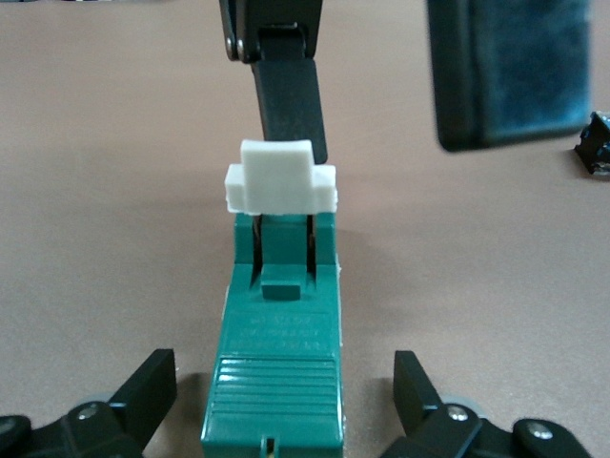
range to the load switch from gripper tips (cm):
4.6
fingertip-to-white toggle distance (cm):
8.7
